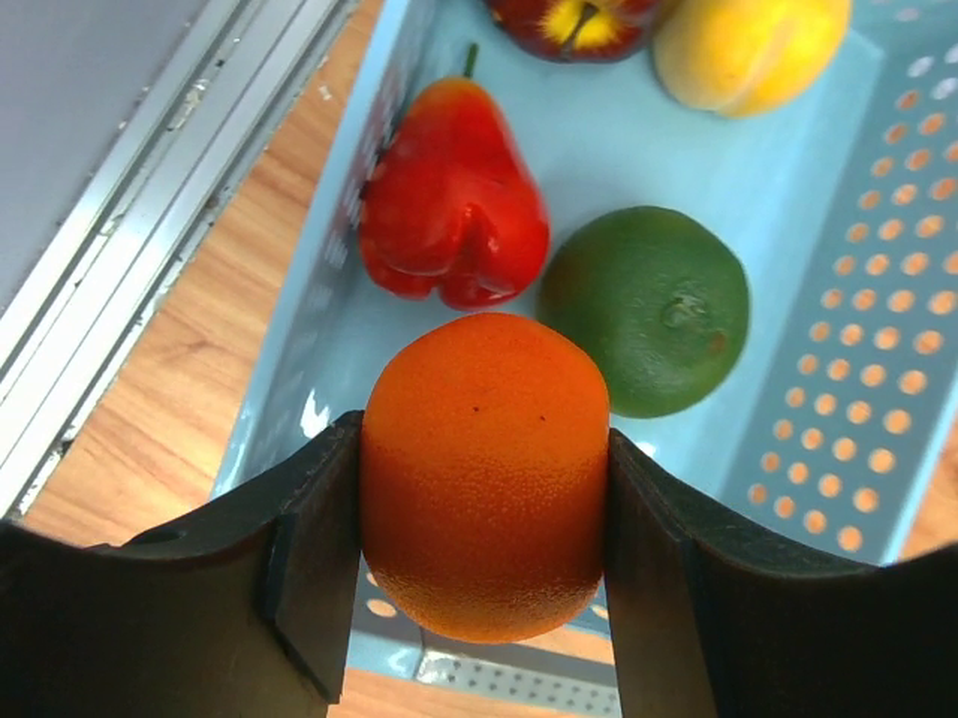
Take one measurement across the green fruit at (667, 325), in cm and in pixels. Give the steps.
True size ≈ 7.1 cm
Endpoints: (586, 226), (716, 385)
Size in pixels = sqrt((716 - 586)^2 + (385 - 226)^2) = 205 px
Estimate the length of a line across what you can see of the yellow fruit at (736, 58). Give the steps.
True size ≈ 6.1 cm
Endpoints: (654, 58), (833, 58)
Size in pixels = 833 - 654 = 179 px
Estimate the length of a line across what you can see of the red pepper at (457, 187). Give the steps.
True size ≈ 5.7 cm
Endpoints: (358, 232), (522, 159)
Size in pixels = sqrt((522 - 358)^2 + (232 - 159)^2) = 180 px
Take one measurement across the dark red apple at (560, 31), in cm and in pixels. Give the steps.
True size ≈ 5.0 cm
Endpoints: (503, 31), (650, 31)
Size in pixels = 650 - 503 = 147 px
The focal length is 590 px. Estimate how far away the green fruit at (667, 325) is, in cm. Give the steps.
Distance = focal length * true size / size in pixels = 590 * 7.1 / 205 = 20.4 cm
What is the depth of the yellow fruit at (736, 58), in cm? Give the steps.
Distance = focal length * true size / size in pixels = 590 * 6.1 / 179 = 20.1 cm
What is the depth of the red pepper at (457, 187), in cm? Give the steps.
Distance = focal length * true size / size in pixels = 590 * 5.7 / 180 = 18.7 cm
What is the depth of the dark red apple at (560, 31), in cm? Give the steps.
Distance = focal length * true size / size in pixels = 590 * 5.0 / 147 = 20.1 cm
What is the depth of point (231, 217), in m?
0.21
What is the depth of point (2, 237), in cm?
20.0
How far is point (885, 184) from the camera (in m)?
0.24
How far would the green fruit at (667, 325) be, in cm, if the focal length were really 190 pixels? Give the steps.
Distance = focal length * true size / size in pixels = 190 * 7.1 / 205 = 6.6 cm
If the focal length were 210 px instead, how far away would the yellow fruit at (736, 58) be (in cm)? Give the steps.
Distance = focal length * true size / size in pixels = 210 * 6.1 / 179 = 7.2 cm
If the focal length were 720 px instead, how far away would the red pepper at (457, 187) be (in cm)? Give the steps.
Distance = focal length * true size / size in pixels = 720 * 5.7 / 180 = 22.8 cm
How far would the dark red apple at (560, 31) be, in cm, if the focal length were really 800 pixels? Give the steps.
Distance = focal length * true size / size in pixels = 800 * 5.0 / 147 = 27.2 cm
